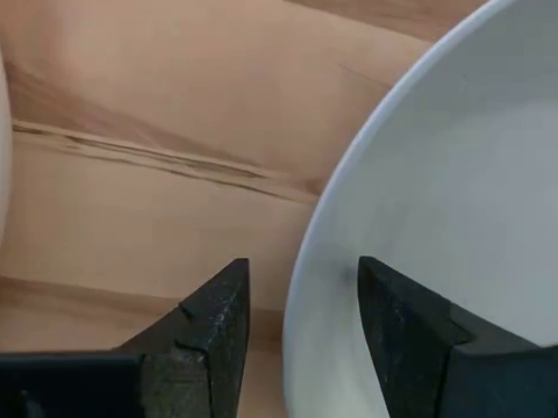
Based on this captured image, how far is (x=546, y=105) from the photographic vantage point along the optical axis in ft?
0.37

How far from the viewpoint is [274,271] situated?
11.8cm

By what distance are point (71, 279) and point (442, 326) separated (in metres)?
0.10

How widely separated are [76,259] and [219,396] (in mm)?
66

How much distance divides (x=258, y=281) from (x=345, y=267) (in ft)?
0.09

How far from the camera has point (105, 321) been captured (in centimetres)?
11.3

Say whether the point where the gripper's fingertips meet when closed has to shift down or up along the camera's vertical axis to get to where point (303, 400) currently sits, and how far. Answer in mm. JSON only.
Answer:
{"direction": "down", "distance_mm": 36}

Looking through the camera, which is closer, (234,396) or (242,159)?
(234,396)

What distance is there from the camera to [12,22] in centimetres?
9.1

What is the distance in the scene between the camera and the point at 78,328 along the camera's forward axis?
0.368ft

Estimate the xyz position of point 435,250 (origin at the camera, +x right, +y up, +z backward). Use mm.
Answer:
(49, -13, -118)

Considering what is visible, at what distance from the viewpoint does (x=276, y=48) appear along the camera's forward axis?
10.2 centimetres

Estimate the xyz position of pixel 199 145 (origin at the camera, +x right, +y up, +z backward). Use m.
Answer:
(-0.022, 0.018, -0.105)

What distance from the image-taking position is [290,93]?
0.10 m

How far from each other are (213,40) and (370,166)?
0.05m

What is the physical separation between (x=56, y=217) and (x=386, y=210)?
9.4 cm

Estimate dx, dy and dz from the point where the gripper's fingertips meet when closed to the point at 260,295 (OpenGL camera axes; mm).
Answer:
(-14, -9, -9)

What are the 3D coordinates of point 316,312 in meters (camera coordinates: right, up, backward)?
(0.011, -0.029, -0.107)

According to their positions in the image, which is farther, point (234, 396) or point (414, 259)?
point (414, 259)

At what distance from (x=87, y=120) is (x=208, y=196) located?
0.04m

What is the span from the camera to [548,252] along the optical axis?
4.93 inches

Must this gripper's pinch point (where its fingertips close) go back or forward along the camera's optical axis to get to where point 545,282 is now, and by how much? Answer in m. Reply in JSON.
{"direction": "forward", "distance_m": 0.019}

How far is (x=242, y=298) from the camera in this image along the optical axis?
0.09 meters

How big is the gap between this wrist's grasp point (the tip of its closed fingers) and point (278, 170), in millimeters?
31
